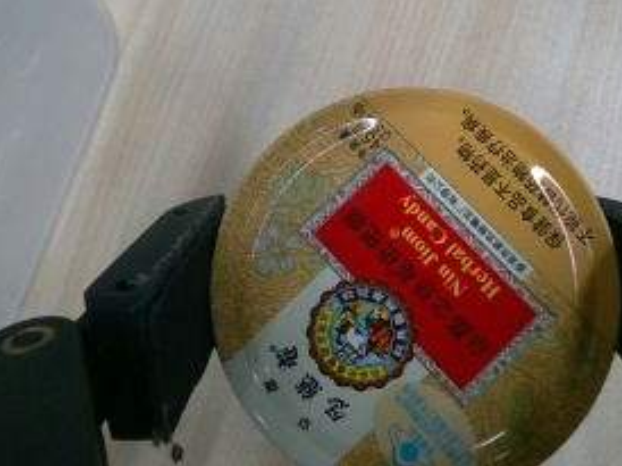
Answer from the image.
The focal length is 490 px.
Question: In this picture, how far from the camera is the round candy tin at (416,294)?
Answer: 3.1 in

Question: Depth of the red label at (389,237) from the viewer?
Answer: 3.1 in

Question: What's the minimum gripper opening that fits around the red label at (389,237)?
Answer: 0.5 in

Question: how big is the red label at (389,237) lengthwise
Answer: 1.4 in

